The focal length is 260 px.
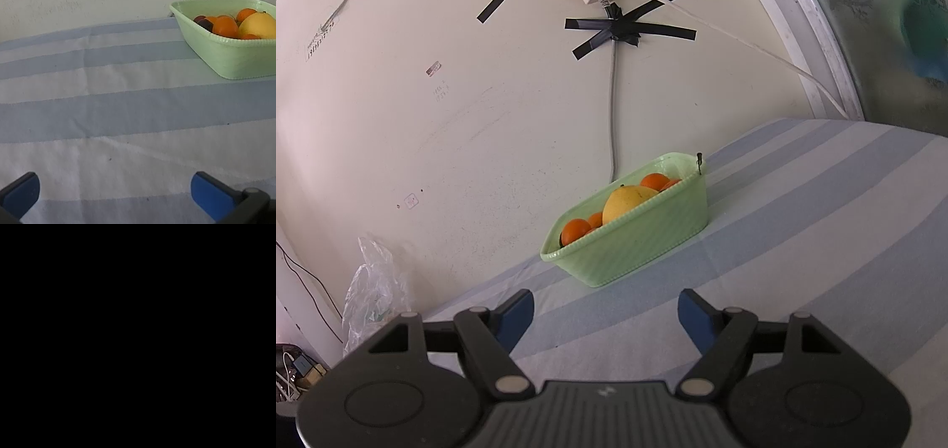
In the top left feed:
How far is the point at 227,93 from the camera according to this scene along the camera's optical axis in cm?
24.8

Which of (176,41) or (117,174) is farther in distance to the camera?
(176,41)

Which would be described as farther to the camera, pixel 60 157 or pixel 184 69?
pixel 184 69

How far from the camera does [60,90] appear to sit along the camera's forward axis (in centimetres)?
27.2

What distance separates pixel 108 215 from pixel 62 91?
0.158 meters

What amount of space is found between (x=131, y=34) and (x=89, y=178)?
27.8cm

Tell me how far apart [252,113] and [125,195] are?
14.0cm

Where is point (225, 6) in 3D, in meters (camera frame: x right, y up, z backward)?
(0.141, 0.167, -0.360)

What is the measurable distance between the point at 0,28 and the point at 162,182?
17.55 inches

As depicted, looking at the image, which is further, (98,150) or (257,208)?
(98,150)

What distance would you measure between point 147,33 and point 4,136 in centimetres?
27.1

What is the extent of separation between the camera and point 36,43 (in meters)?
0.407

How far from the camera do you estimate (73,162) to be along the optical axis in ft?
0.631

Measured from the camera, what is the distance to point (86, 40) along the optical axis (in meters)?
0.389

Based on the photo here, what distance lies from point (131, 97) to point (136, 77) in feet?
0.124

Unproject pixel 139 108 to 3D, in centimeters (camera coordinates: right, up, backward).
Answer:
(0.2, 0.3, -23.8)

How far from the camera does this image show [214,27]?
0.258 meters

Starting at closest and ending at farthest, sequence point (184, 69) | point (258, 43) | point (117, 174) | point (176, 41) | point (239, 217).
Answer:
point (239, 217), point (117, 174), point (258, 43), point (184, 69), point (176, 41)

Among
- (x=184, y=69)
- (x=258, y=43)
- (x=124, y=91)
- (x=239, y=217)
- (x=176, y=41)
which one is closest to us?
(x=239, y=217)

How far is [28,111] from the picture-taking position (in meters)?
0.245

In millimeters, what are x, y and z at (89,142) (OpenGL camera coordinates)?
(-41, -25, -209)

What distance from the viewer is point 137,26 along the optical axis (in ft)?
1.398

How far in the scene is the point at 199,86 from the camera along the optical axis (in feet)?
0.856
